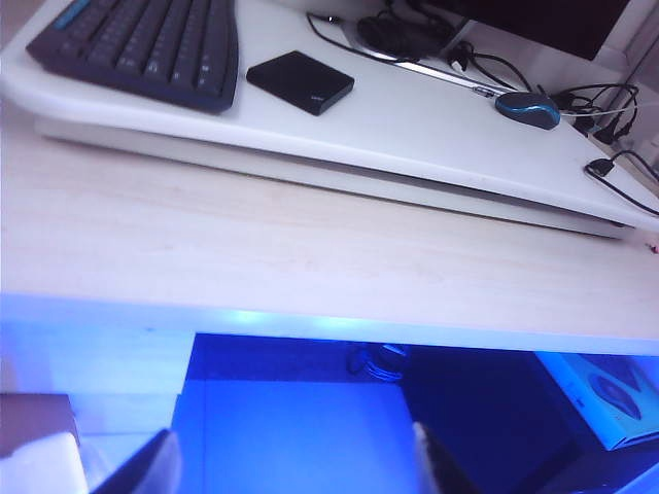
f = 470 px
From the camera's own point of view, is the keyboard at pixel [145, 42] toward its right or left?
Left.
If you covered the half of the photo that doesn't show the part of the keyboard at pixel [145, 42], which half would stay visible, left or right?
Left.
